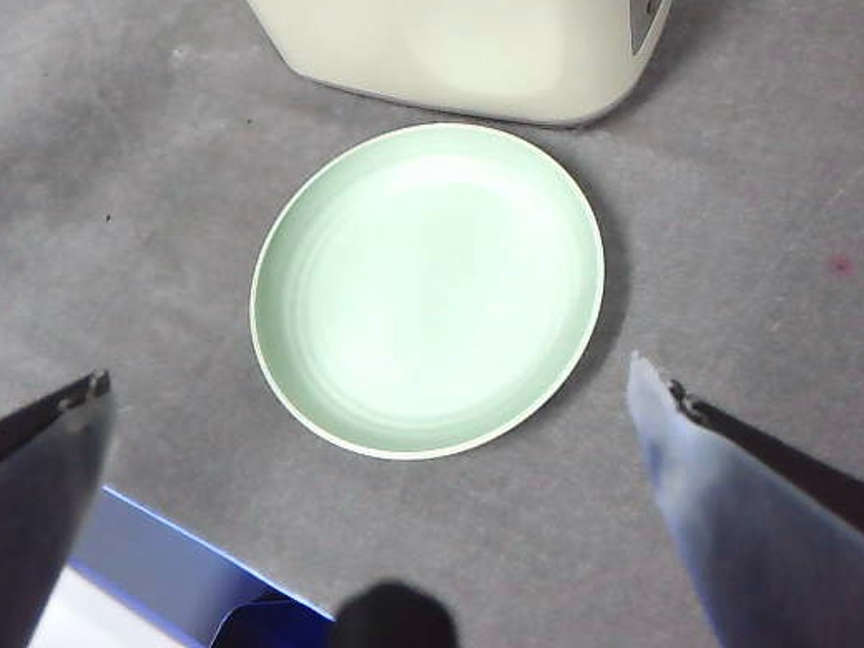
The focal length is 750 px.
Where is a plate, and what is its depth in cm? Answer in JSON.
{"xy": [426, 286], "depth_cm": 42.4}
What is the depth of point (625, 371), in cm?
37.5
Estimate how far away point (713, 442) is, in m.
0.108
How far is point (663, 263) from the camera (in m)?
0.393
